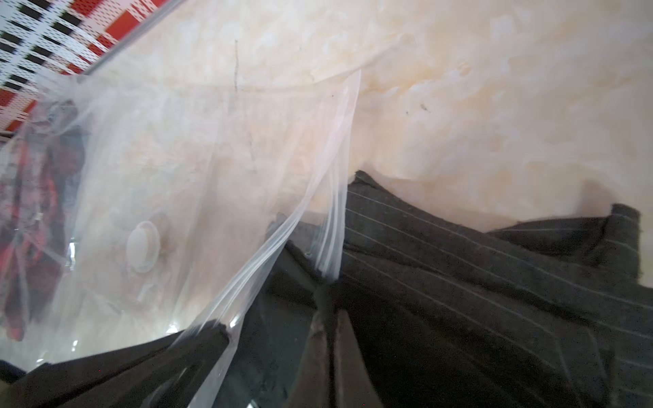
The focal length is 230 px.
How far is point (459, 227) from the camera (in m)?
0.13
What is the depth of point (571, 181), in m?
0.13
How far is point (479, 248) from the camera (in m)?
0.12
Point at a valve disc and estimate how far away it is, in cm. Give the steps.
Position in the image: (143, 246)
Edge pixels: (143, 222), (143, 272)
Apparent size = 272 - 222 = 50 px
Real size: about 5.7 cm
Depth = focal length * real size / apparent size = 230 * 5.7 / 50 = 26.2 cm
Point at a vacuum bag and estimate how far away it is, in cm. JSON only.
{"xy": [212, 158], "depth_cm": 24.6}
